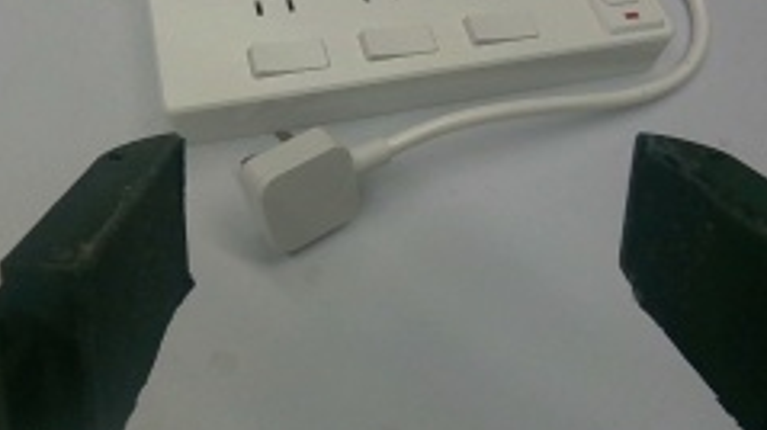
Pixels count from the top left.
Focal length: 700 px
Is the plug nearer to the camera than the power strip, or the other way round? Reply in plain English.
That would be the plug.
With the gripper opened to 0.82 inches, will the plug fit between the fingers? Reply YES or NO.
NO
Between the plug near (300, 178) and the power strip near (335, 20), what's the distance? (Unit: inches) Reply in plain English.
Roughly 3.0 inches in a straight line.
